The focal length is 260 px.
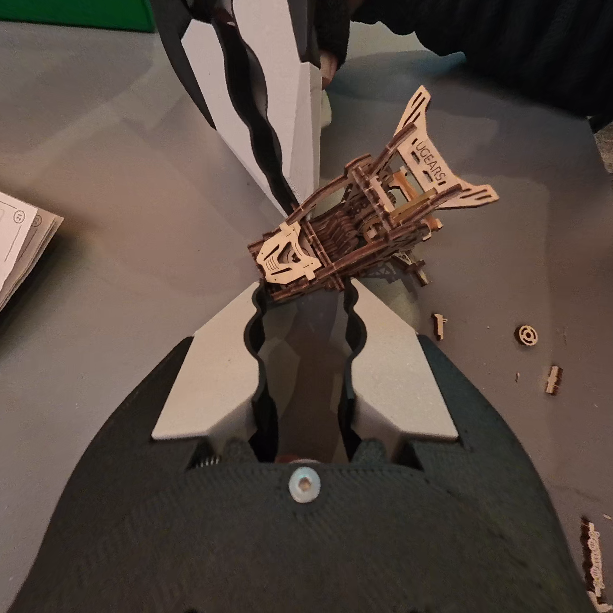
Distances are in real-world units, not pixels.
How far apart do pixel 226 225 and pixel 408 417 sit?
0.481 ft

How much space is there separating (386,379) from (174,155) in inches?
7.47

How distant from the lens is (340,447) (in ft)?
0.456

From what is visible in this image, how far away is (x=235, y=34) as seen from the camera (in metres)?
0.121

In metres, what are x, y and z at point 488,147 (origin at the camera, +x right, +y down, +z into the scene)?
(0.146, -0.128, 0.207)

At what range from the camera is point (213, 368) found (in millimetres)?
79

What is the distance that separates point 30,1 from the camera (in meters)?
0.165

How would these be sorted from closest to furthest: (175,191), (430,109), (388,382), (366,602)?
(366,602) < (388,382) < (175,191) < (430,109)

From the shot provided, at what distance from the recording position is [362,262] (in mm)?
129

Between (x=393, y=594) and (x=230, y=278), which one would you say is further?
(x=230, y=278)

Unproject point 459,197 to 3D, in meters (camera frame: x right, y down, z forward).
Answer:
(0.059, -0.042, 0.100)

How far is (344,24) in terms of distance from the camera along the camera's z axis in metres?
0.121

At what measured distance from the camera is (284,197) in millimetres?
143

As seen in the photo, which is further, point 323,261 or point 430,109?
point 430,109

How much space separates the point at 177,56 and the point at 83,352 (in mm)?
161

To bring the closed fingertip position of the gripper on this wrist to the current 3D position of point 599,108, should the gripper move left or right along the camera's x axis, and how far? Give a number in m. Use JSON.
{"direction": "right", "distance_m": 0.244}

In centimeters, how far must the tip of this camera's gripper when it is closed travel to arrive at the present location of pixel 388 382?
8.9

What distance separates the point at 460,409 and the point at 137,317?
155 mm

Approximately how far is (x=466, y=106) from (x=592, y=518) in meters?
0.297

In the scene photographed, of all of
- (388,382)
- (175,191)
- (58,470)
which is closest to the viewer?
(388,382)

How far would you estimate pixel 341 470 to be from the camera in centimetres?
5.1

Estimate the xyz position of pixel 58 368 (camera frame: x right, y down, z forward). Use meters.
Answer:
(-0.127, 0.032, 0.131)

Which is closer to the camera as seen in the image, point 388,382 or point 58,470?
point 388,382

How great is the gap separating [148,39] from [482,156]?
26.8 centimetres

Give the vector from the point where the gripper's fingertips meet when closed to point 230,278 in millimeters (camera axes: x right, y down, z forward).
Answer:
(-46, -1, 3)

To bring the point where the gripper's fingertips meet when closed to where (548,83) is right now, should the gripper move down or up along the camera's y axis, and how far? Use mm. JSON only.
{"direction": "up", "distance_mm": 165}

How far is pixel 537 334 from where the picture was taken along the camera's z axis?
170 millimetres
